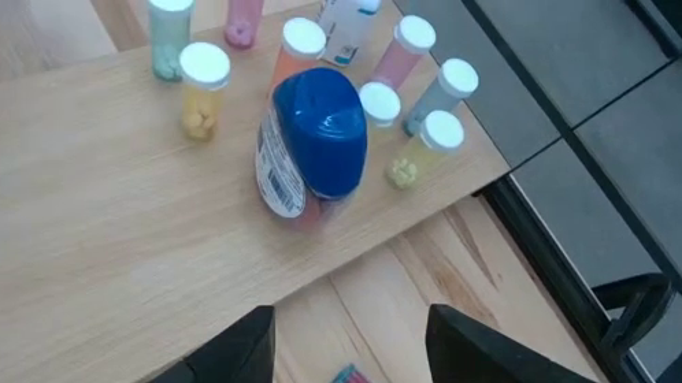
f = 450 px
**Does the slim vial at pixel [456, 84] lie to the left of the claw here? Answer yes or no.**
No.

**Going sideways, which direction moves the gripper away from the wide white cap at pixel [203, 59]: right or left?**
Right.

**In the photo, does the slim vial at pixel [456, 84] lie right or left of the wider blue bottle at pixel [312, 129]?**
Right.

**Is the wide white cap at pixel [203, 59] located up or down from the wider blue bottle at pixel [312, 129], as seen in the picture?**
Up.

**Would a 10 centimetres advance of the gripper leave its fingertips short of the spot where they're even with the wide white cap at pixel [203, 59]? Answer yes or no.**
Yes.

